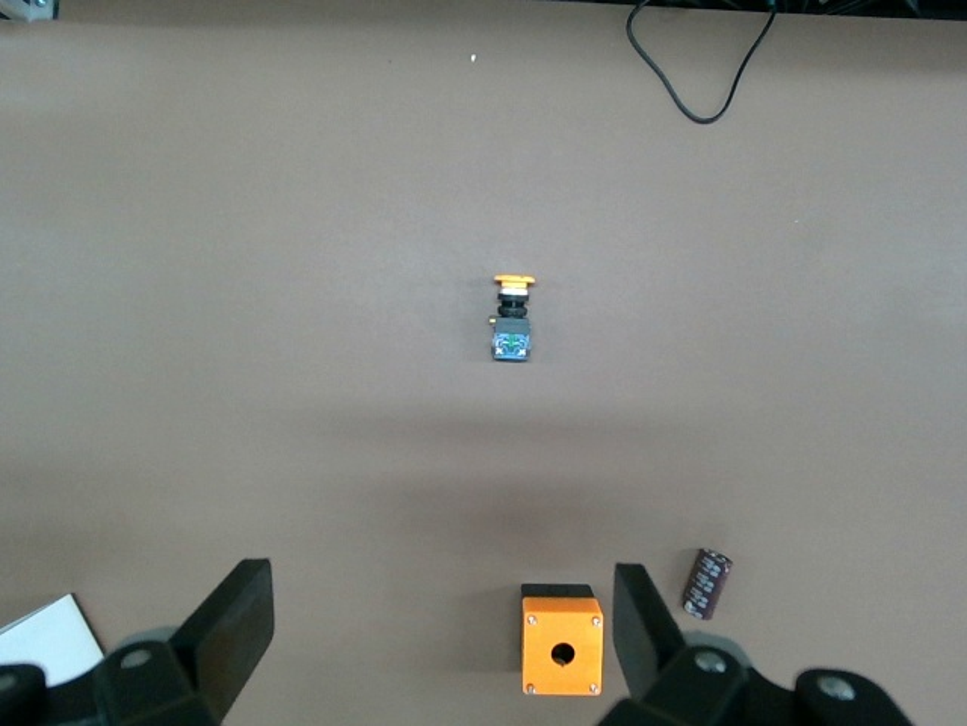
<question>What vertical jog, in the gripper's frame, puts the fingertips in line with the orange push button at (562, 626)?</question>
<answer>The up/down offset of the orange push button at (562, 626) from the tool axis, in the gripper frame, is 21.9 cm down.</answer>
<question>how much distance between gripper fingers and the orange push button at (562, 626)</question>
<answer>Measured at the fingertips, my distance to the orange push button at (562, 626) is 41.5 cm.</answer>
